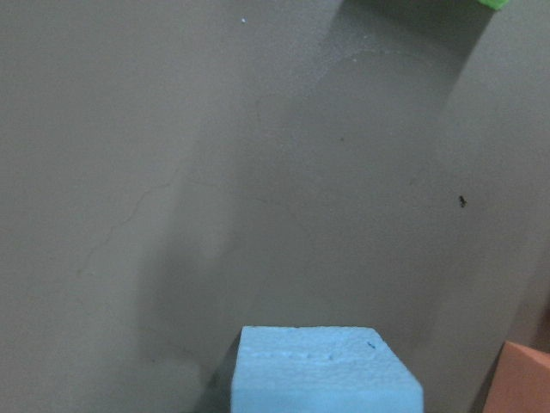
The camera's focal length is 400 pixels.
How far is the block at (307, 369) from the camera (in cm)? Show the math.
Actual span ≈ 5.6 cm
Edges: (235, 369), (406, 369)
Span in the image = 406 − 235 = 171 px
Depth = focal length × actual span / span in the image = 400 × 5.6 / 171 = 13.1 cm
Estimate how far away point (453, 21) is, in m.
0.18
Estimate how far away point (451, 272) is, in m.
0.18
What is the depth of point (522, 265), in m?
0.18
